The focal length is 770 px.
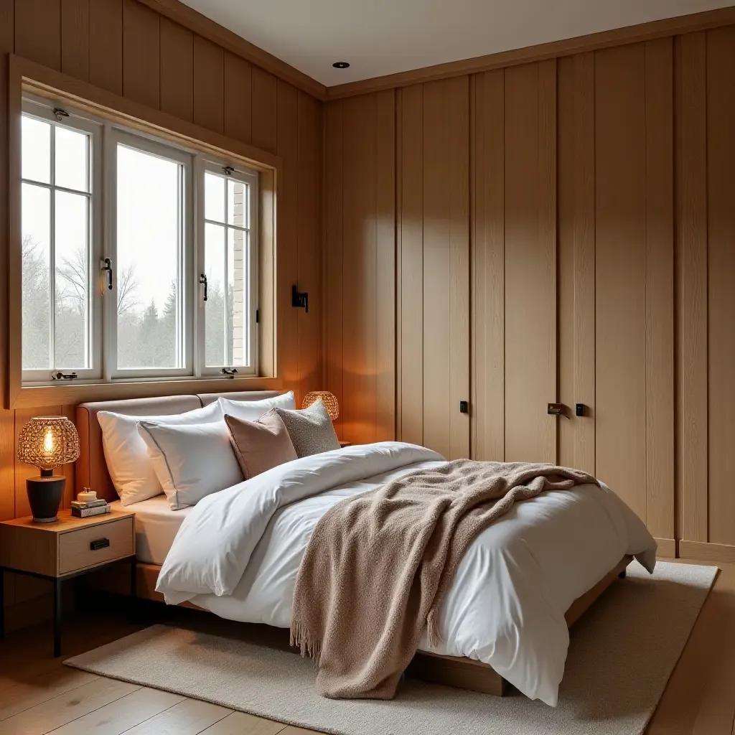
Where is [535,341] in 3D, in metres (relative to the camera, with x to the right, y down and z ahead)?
(1.03, -0.16, 4.77)

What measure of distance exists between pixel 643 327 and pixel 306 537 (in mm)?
2613

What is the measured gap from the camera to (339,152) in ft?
17.9

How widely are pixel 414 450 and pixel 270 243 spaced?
1.82m

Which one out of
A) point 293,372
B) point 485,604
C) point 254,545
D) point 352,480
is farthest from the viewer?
point 293,372

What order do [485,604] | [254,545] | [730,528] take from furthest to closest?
[730,528] → [254,545] → [485,604]

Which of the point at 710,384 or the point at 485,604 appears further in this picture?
the point at 710,384

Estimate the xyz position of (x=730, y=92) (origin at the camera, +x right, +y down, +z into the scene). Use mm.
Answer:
(1991, -1510, 4242)

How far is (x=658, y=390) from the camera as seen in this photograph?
4426 millimetres

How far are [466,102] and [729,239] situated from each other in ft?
6.00

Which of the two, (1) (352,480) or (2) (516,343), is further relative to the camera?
(2) (516,343)

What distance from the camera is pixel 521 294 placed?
4812 millimetres

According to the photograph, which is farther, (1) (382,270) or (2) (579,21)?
(1) (382,270)

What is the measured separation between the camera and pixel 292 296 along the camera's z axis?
517 centimetres

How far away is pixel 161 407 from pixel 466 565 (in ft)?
6.38

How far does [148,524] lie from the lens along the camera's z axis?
130 inches

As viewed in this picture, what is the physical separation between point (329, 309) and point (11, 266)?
257 cm

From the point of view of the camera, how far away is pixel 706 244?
431 centimetres

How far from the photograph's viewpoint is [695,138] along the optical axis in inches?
171

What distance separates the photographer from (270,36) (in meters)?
4.48

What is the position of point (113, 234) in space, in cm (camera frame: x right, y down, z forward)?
(-126, -66, 382)

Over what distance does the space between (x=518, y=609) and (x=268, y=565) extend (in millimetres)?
937

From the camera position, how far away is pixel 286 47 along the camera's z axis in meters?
4.65
